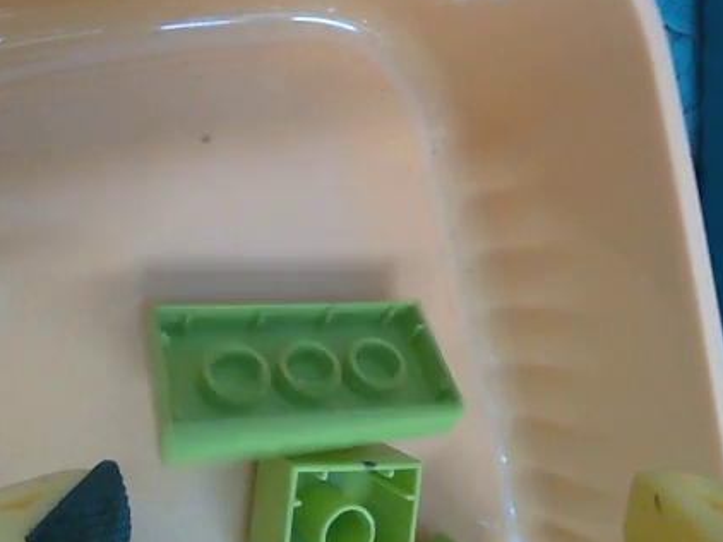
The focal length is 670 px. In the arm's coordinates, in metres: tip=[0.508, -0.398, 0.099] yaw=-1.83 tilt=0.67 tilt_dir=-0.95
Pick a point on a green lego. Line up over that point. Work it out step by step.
Green lego: at (304, 379)
Where the gripper would land: (267, 443)
Gap right in the picture: about 0.010 m
Gap up in the picture: about 0.011 m
Picture right, in the arm's axes = (cos(yaw), sin(yaw)) = (cos(-1.83), sin(-1.83)) = (-0.256, -0.967)
Picture up, in the arm's axes = (-sin(yaw), cos(yaw)) = (0.967, -0.256)
Move = gap right * picture right + gap up * picture up = 0.010 * (-0.256, -0.967) + 0.011 * (0.967, -0.256) = (0.008, -0.012) m
New position = tip + move = (0.508, -0.398) + (0.008, -0.012) = (0.516, -0.410) m
Length of the move = sqrt(0.008^2 + (-0.012)^2) = 0.014 m
Already lined up (within 0.02 m)? 0.014 < 0.02, so yes
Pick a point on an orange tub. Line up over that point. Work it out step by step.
Orange tub: at (585, 273)
Where the gripper would land: (267, 443)
Gap right in the picture: about 0.078 m
Gap up in the picture: about 0.034 m
Picture right, in the arm's axes = (cos(yaw), sin(yaw)) = (cos(-1.83), sin(-1.83)) = (-0.256, -0.967)
Picture up, in the arm's axes = (-sin(yaw), cos(yaw)) = (0.967, -0.256)
Move = gap right * picture right + gap up * picture up = 0.078 * (-0.256, -0.967) + 0.034 * (0.967, -0.256) = (0.013, -0.084) m
New position = tip + move = (0.508, -0.398) + (0.013, -0.084) = (0.521, -0.482) m
Length of the move = sqrt(0.013^2 + (-0.084)^2) = 0.085 m
Already lined up (within 0.02 m)? 0.085 >= 0.02, so no
